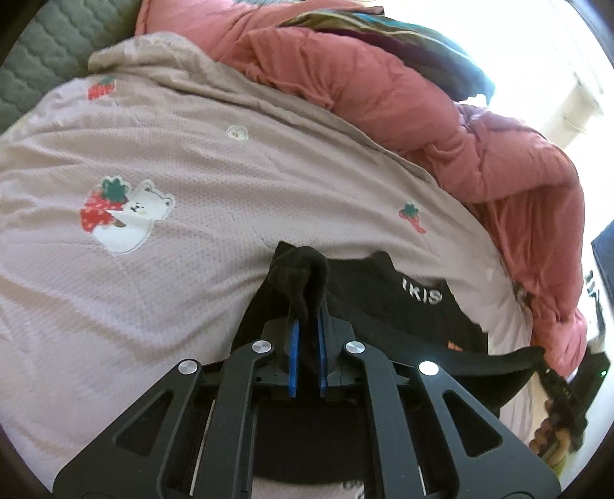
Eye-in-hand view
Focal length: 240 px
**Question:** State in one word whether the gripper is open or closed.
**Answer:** Closed

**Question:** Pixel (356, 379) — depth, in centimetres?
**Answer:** approximately 6.6 cm

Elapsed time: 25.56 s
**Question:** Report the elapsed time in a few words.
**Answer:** 25.56 s

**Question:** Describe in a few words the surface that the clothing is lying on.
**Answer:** A bed with a pale patterned sheet

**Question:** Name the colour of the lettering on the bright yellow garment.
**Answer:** The garment is black, not yellow, and its lettering is white.

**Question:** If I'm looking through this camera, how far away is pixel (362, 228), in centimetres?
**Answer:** approximately 29.8 cm

